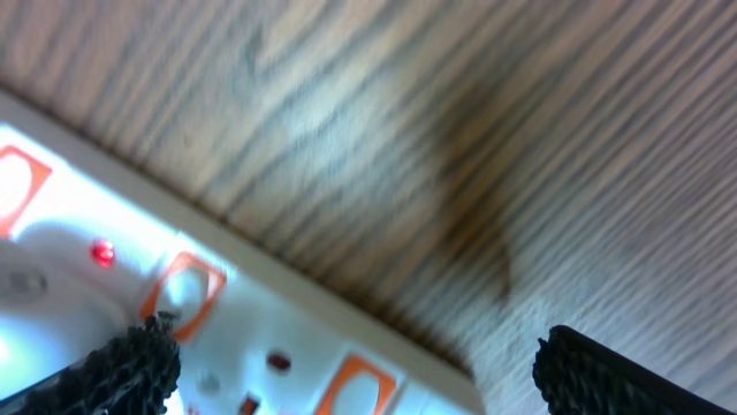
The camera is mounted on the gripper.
**Question:** In this picture, how far from the camera is the spot at <400, 318>? Measure in inches.
**Answer:** About 4.7 inches

**Question:** What's the distance between the spot at <38, 221> and the spot at <356, 190>? Measure in inches.
**Answer:** About 3.3 inches

**Question:** depth of the spot at <356, 190>
Measure in inches.
**Answer:** About 4.4 inches

**Question:** Range to the spot at <154, 303>? Measure in inches.
**Answer:** About 3.8 inches

**Question:** What's the distance from my viewpoint to the spot at <462, 355>? Measure in inches.
**Answer:** About 4.7 inches

